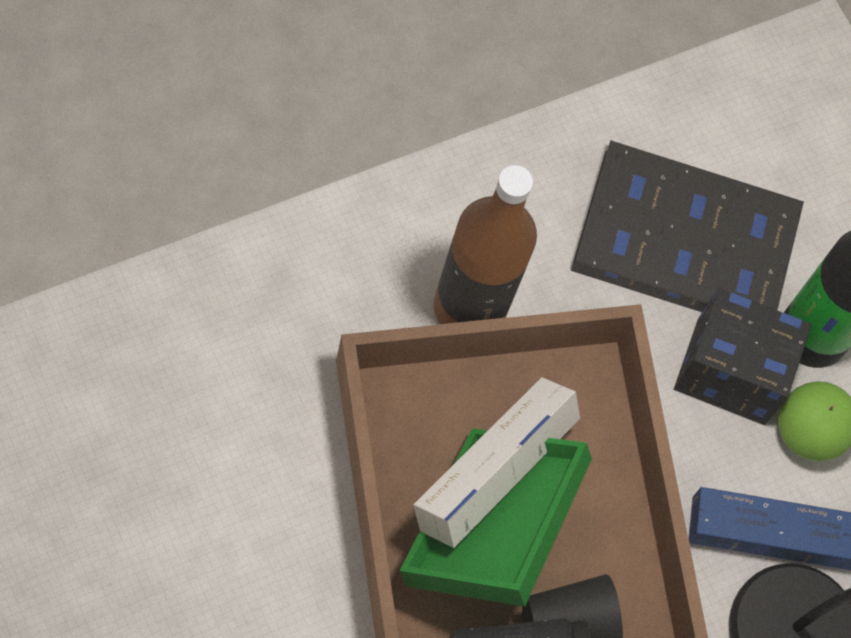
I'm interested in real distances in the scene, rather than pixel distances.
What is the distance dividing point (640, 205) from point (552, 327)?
191 millimetres

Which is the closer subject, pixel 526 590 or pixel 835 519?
pixel 526 590

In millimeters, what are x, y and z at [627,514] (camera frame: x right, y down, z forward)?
(199, 193, 2025)

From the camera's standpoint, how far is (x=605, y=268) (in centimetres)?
209.4

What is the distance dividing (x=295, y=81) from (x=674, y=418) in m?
1.052

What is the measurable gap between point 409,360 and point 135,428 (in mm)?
279

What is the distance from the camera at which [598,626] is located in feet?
6.251

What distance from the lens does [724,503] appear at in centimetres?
200.4

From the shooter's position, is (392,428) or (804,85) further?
(804,85)

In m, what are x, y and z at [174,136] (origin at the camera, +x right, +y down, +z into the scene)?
(-0.350, -0.255, 2.869)

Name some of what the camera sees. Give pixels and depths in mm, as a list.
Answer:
- bottle (488, 253): 1891 mm
- book (685, 232): 2119 mm

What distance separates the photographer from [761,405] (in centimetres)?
203.6

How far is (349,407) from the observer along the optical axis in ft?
6.493

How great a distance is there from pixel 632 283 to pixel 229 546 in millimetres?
492

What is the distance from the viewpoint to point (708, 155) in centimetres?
218.4

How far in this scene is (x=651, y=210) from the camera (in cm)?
212.3

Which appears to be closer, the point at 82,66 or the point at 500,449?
the point at 500,449

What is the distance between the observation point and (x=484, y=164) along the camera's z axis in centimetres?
215.0
